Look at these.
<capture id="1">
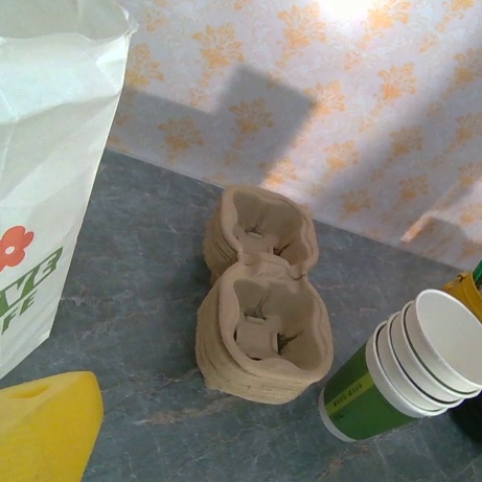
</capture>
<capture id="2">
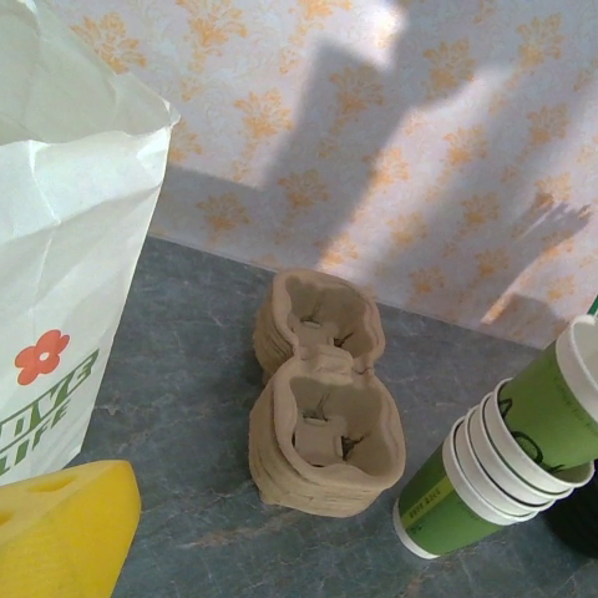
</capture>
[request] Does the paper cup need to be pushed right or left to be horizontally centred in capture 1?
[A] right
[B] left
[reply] [B]
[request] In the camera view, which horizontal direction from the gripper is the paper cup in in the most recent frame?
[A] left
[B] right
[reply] [B]
